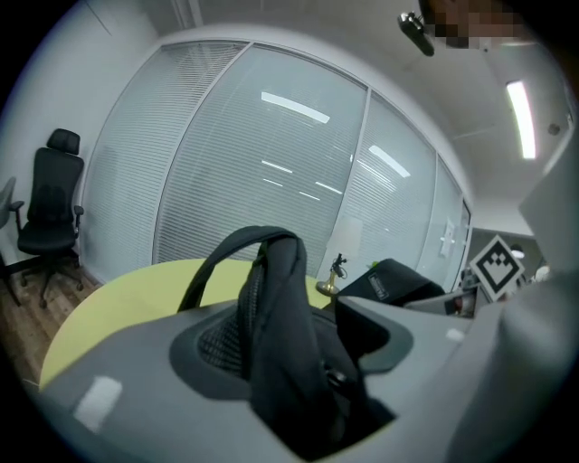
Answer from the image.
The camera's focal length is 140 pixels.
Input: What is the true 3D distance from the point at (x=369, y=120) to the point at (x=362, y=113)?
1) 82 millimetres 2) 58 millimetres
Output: 1)
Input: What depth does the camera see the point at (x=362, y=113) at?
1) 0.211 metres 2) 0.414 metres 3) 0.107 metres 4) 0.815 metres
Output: 4)
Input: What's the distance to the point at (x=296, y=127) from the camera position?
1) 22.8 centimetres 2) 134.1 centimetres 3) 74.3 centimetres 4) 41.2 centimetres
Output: 3)
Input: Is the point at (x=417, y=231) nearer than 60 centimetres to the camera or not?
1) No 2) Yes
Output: 1)
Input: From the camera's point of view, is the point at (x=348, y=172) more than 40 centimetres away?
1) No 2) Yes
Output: 2)
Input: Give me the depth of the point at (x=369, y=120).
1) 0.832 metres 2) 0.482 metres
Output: 1)
